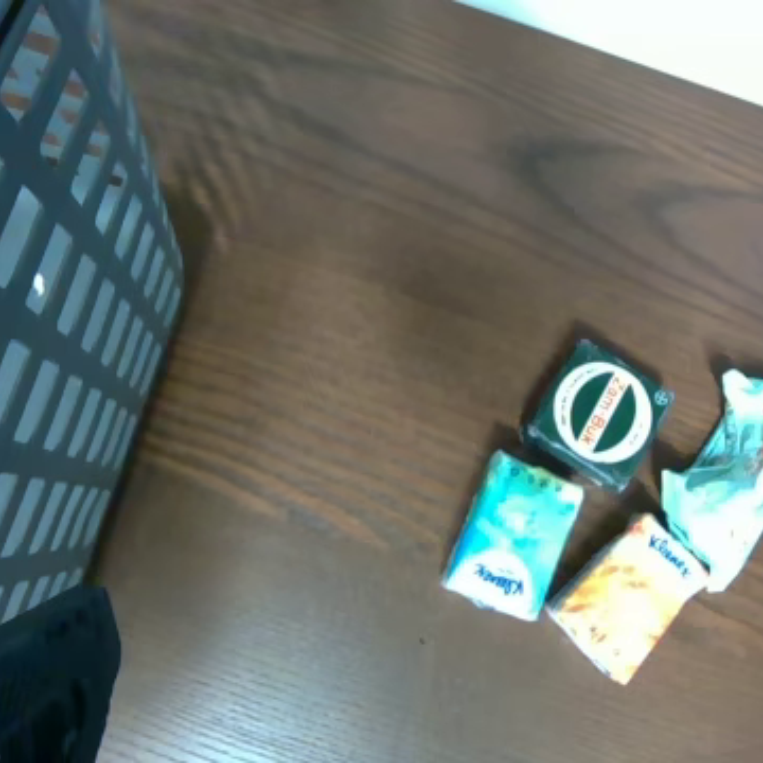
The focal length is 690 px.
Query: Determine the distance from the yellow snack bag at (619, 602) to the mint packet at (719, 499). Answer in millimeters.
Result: 76 millimeters.
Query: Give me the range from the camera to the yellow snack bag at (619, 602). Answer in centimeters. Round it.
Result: 35 centimeters.
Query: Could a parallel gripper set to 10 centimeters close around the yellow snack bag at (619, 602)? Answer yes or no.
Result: Yes.
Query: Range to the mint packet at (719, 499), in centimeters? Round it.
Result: 36 centimeters.
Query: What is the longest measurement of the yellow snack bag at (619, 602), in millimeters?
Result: 75 millimeters.
